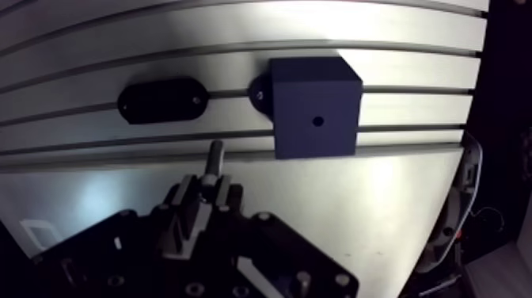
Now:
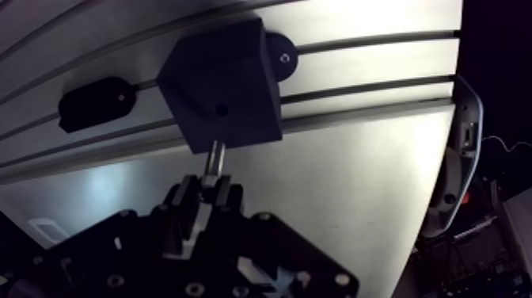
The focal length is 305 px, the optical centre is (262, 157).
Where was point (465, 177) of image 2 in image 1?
[463, 212]
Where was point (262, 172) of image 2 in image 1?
[302, 194]
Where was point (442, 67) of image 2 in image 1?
[457, 117]
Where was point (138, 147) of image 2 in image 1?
[189, 155]
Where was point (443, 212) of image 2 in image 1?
[439, 246]
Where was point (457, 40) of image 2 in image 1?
[471, 97]
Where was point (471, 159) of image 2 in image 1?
[470, 195]
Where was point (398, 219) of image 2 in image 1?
[401, 251]
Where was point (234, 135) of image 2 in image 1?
[319, 146]
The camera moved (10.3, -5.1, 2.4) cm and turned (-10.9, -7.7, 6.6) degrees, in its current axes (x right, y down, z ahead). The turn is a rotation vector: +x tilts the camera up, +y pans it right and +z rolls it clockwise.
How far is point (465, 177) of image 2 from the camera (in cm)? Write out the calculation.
Same point in image 1: (463, 212)
Lens distortion: too large to triangulate
Estimated depth ≈ 32.3 cm
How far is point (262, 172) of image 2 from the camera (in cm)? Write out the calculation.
Same point in image 1: (302, 194)
Lens distortion: small
Without the rotation = (302, 194) rotated by (10.9, 7.7, -6.6) degrees = (345, 129)
Parallax in x = 345 - 262 = 83 px
Pixels from centre = 345 - 262 = 83 px
Depth = (focal length · move right - pixels from centre · move ahead) / parallax = (305 · 10.3 - 83 · 2.4) / 83 = (3141.5 - 199.2) / 83 = 2942.3 / 83 = 35.4 cm
